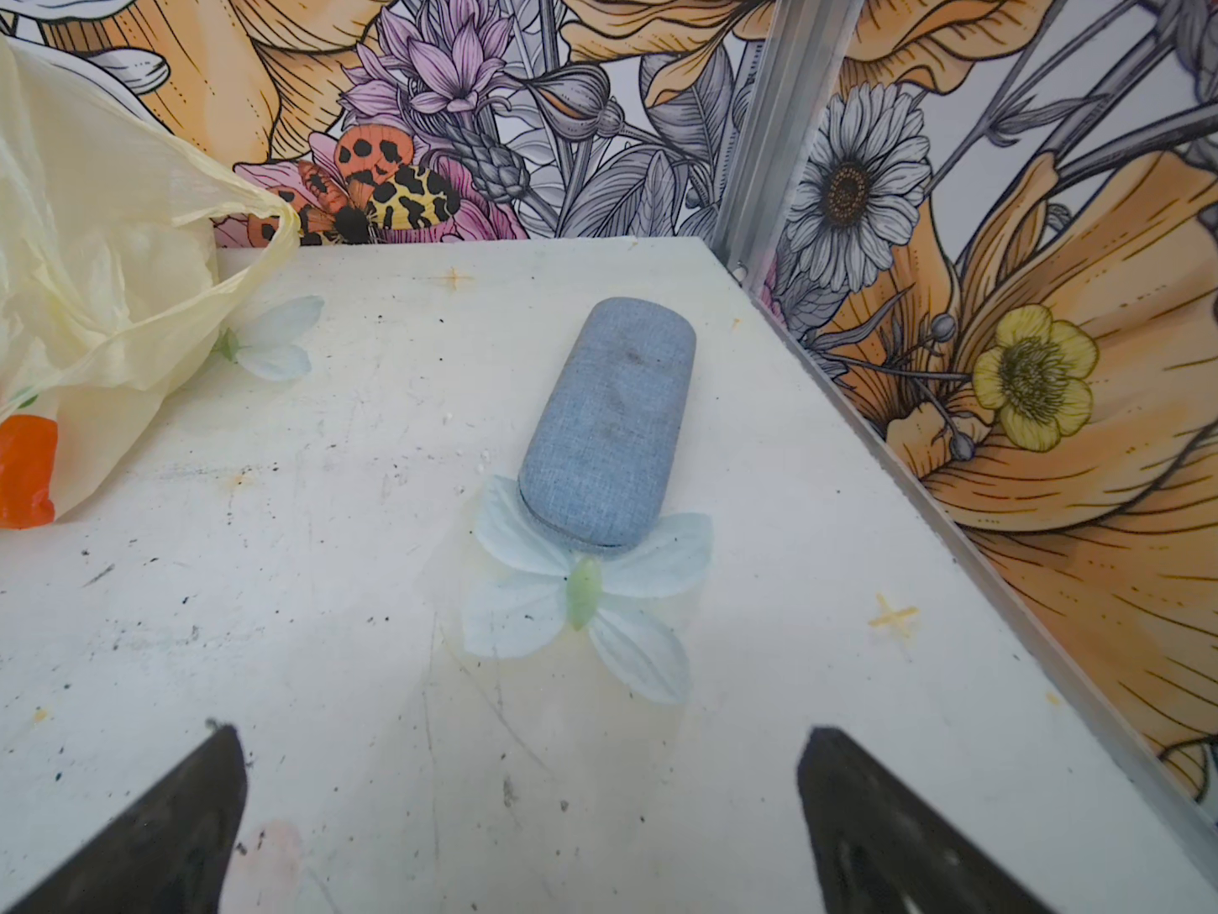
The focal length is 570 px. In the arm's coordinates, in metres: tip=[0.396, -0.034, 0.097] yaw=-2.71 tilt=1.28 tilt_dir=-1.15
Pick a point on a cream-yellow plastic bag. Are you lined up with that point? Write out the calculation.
Cream-yellow plastic bag: pixel (0, 352)
Spot straight below the gripper: (506, 892)
Offset right in the picture ~ -0.190 m
Offset up in the picture ~ 0.140 m
Picture right, in the arm's axes = (cos(yaw), sin(yaw)) = (cos(-2.71), sin(-2.71)) = (-0.908, -0.418)
Picture up, in the arm's axes = (-sin(yaw), cos(yaw)) = (0.418, -0.908)
Move = offset right * picture right + offset up * picture up = -0.190 * (-0.908, -0.418) + 0.140 * (0.418, -0.908) = (0.231, -0.048) m
Target = tip + move = (0.396, -0.034) + (0.231, -0.048) = (0.627, -0.082) m
Distance to move = sqrt(0.231**2 + (-0.048)**2) = 0.236 m
Lined up (within 0.02 m)? 0.236 >= 0.02, so no
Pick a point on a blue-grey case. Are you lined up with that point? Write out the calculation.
Blue-grey case: pixel (594, 475)
Spot straight below the gripper: (506, 892)
Offset right in the picture ~ 0.033 m
Offset up in the picture ~ 0.121 m
Picture right, in the arm's axes = (cos(yaw), sin(yaw)) = (cos(-2.71), sin(-2.71)) = (-0.908, -0.418)
Picture up, in the arm's axes = (-sin(yaw), cos(yaw)) = (0.418, -0.908)
Move = offset right * picture right + offset up * picture up = 0.033 * (-0.908, -0.418) + 0.121 * (0.418, -0.908) = (0.021, -0.124) m
Target = tip + move = (0.396, -0.034) + (0.021, -0.124) = (0.417, -0.158) m
Distance to move = sqrt(0.021**2 + (-0.124)**2) = 0.126 m
Lined up (within 0.02 m)? 0.126 >= 0.02, so no
